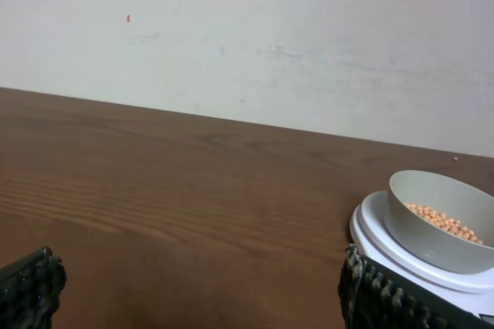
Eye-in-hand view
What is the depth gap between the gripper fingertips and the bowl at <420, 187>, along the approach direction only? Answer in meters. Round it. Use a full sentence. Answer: The forward distance from the fingertips along the tool axis to the bowl at <420, 187> is 0.22 m.
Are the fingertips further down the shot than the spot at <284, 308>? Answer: Nope.
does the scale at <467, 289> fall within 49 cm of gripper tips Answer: yep
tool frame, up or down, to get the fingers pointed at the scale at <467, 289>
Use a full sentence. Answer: In the gripper frame, the vertical direction toward the scale at <467, 289> is down.
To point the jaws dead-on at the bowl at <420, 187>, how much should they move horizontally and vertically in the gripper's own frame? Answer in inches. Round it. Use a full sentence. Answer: Aligning the claw with the bowl at <420, 187> in the gripper frame takes 10 in to the right and 4 in down.
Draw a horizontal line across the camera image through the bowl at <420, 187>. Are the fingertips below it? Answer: Yep.
